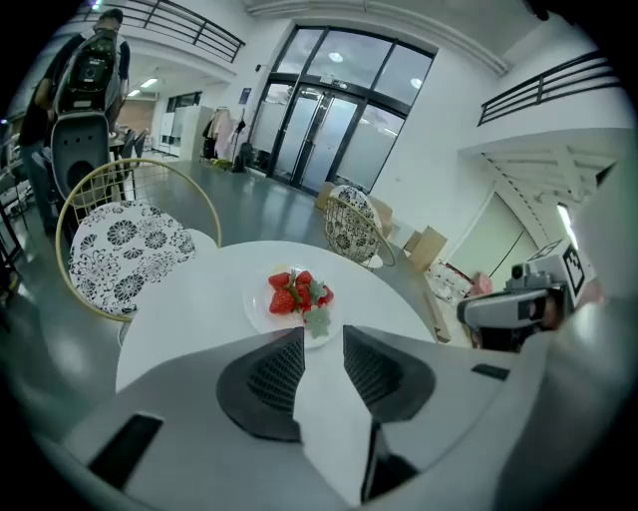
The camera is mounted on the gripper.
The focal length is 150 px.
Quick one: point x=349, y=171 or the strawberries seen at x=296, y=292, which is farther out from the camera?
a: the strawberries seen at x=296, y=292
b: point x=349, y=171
b
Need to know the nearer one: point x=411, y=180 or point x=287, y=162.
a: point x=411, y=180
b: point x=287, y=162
a
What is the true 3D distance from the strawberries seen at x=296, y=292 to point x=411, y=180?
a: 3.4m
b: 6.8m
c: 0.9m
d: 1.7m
a
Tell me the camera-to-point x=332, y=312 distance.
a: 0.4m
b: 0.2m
b
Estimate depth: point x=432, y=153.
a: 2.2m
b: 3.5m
a
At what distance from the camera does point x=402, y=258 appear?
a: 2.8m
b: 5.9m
a
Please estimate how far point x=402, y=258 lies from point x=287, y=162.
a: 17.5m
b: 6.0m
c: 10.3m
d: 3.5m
d
